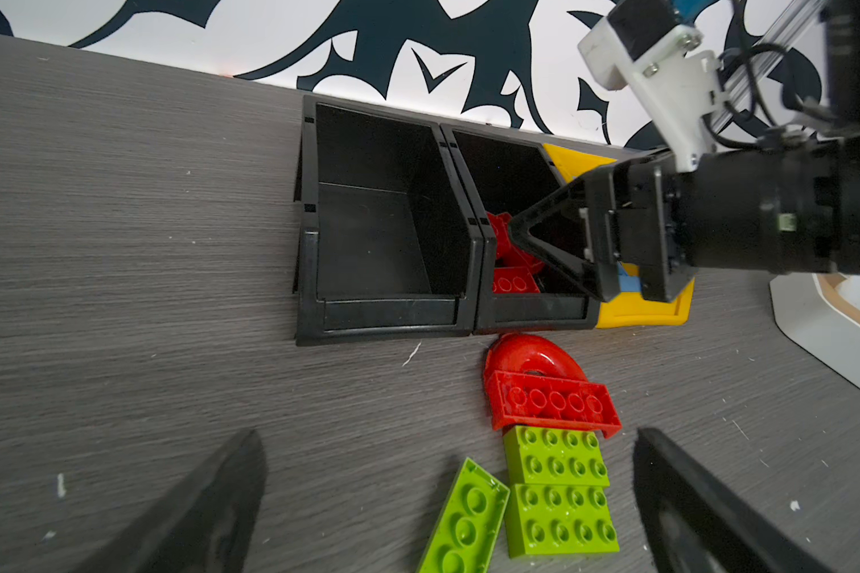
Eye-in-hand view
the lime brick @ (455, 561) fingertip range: 0.154 meters.
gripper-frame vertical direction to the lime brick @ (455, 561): Down.
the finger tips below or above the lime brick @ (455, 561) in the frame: Above.
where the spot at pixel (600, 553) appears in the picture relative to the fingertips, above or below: Below.
